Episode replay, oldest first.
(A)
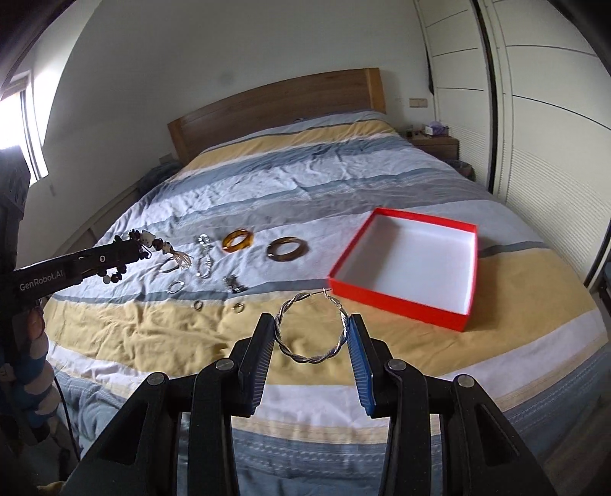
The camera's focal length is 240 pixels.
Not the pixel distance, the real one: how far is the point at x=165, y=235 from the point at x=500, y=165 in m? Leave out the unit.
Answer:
1.749
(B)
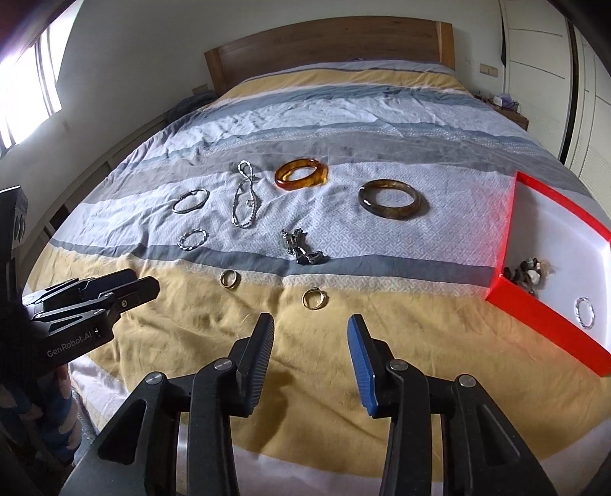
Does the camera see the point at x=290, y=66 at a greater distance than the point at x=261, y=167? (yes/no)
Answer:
Yes
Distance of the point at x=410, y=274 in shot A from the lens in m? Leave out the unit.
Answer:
0.352
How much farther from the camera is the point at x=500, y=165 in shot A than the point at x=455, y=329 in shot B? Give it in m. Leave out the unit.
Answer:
0.844
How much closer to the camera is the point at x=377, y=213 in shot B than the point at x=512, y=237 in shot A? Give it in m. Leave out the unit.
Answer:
0.098
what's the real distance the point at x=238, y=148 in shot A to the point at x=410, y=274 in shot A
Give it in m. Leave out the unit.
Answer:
1.461
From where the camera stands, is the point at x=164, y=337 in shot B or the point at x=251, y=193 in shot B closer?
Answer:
point at x=164, y=337 in shot B
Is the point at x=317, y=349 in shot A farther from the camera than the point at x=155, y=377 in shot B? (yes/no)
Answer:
Yes
